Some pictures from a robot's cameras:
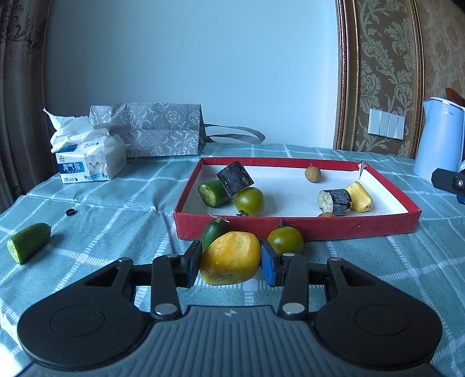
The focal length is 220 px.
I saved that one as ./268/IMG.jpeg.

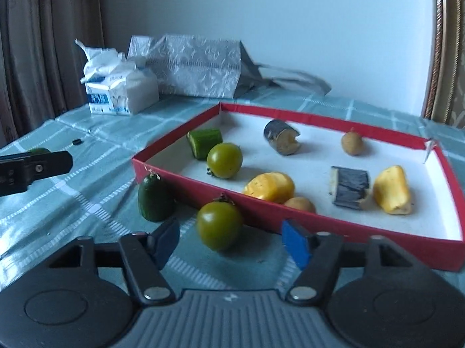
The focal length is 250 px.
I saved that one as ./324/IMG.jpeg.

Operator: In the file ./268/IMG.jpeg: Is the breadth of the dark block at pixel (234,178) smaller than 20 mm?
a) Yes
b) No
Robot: b
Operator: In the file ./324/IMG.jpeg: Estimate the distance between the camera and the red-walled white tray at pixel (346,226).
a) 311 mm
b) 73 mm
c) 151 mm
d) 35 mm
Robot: c
